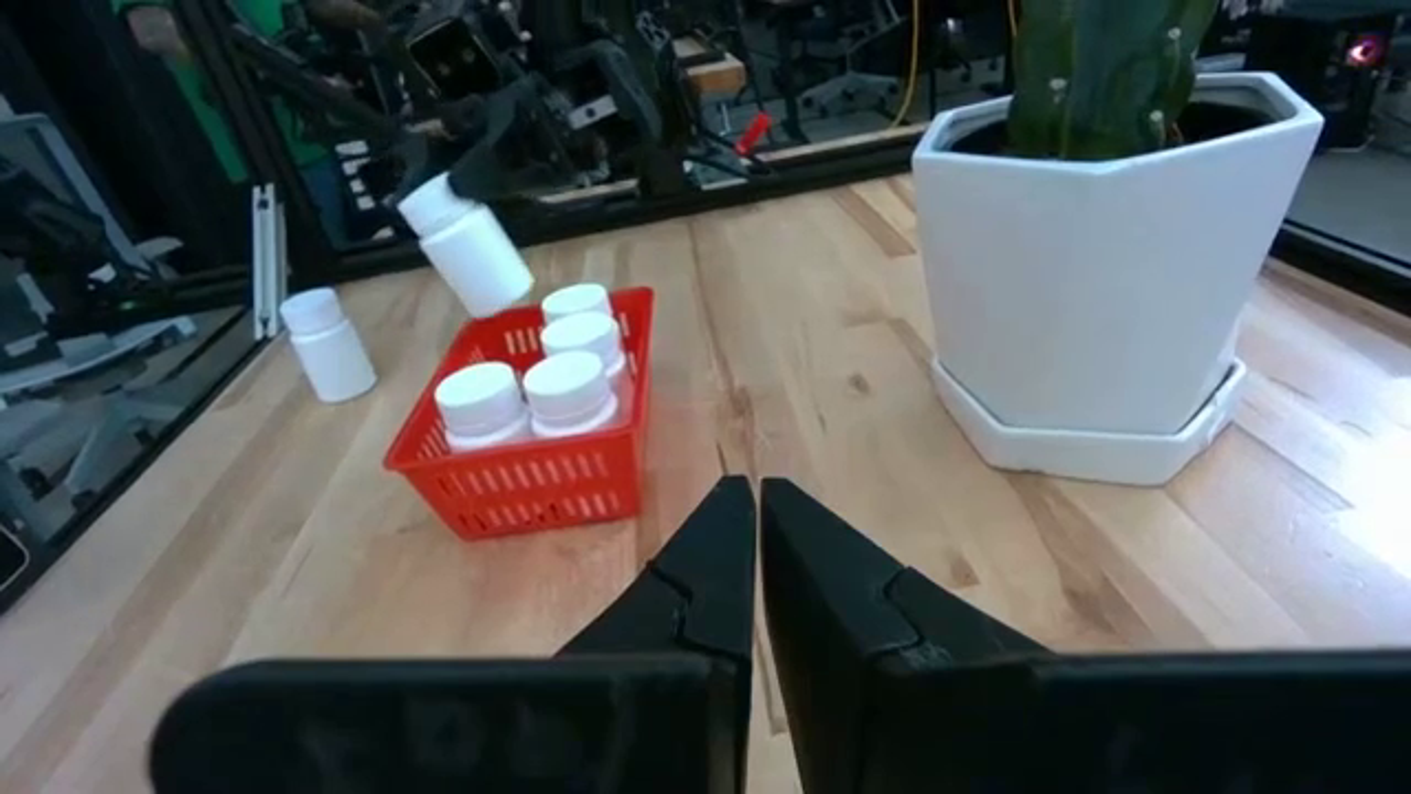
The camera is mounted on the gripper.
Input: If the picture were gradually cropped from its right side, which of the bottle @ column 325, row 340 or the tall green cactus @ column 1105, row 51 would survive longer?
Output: The bottle
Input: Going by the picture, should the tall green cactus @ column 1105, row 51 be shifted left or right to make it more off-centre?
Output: Right
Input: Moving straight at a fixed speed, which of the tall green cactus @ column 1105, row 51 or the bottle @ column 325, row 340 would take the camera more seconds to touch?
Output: The bottle
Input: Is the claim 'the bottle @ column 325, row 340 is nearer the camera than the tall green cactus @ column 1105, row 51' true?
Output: No
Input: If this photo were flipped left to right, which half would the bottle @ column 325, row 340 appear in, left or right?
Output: Right
